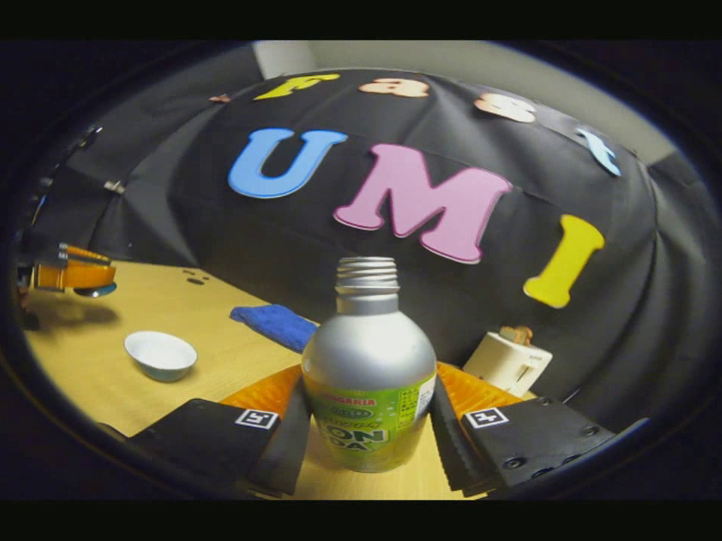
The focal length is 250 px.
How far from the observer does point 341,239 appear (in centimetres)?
56.4

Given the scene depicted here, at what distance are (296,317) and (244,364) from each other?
0.785ft

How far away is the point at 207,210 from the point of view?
564 mm

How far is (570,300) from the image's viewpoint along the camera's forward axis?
45.6 cm

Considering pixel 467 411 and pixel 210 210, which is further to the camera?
pixel 210 210

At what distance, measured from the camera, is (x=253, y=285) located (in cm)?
62.6

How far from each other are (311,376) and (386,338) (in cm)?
3.9

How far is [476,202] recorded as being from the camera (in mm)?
498

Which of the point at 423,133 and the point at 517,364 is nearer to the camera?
the point at 517,364

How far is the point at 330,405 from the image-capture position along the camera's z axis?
0.090m

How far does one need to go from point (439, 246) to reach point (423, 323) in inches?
8.54

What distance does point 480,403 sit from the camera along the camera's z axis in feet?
0.271

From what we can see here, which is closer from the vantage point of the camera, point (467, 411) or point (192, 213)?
point (467, 411)

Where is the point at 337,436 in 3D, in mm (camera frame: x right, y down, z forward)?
(-14, 100, 98)

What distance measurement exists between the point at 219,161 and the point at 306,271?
0.473m

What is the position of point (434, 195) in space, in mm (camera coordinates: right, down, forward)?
(168, -198, 513)

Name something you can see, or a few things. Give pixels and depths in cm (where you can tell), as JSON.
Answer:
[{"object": "teacup", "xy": [161, 355]}, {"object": "towel", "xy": [274, 323], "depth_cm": 44.3}]

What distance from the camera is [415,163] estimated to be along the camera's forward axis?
1.691 ft
